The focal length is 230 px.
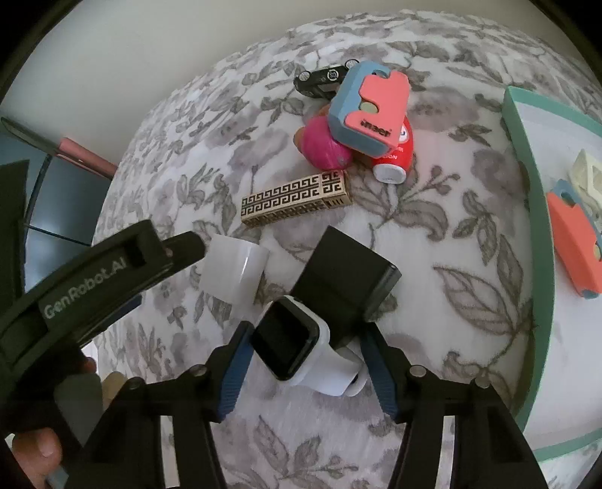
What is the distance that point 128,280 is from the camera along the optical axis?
64mm

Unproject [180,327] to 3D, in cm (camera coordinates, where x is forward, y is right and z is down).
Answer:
(19.3, -12.0, 5.9)

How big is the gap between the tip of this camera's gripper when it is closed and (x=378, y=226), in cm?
7.4

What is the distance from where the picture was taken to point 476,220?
0.107 m

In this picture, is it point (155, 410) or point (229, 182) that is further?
point (229, 182)

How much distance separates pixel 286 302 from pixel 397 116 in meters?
0.119

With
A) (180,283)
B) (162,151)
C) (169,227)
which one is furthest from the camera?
(162,151)

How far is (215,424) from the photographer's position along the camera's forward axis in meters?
0.155

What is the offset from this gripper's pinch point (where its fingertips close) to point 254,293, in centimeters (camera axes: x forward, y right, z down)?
(2.6, -3.6, -1.7)

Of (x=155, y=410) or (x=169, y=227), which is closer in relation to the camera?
(x=155, y=410)

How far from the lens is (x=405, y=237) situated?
125 mm

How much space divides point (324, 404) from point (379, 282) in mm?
85

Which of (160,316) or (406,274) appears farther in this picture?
(160,316)

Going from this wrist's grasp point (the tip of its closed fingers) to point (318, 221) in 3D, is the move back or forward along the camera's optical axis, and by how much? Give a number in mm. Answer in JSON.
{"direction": "forward", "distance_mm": 23}

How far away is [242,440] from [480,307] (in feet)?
0.628

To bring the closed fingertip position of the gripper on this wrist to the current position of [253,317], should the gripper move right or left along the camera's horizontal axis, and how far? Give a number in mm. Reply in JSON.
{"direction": "left", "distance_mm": 38}

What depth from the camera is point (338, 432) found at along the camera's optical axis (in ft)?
0.381

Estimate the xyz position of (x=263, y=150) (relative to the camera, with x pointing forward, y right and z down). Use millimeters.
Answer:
(191, -38, -105)

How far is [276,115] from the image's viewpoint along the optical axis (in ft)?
0.643

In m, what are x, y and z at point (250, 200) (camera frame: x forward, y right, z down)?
(0.163, -0.041, -0.048)

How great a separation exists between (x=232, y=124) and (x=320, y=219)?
0.592ft

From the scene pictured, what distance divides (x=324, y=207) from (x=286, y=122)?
0.108m

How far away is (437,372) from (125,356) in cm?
37.7

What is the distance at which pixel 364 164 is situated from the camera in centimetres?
14.5

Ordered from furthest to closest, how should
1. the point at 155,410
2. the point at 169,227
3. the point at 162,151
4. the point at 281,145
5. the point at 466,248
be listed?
the point at 162,151
the point at 169,227
the point at 281,145
the point at 466,248
the point at 155,410

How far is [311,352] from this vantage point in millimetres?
95

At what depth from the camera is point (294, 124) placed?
0.182 metres
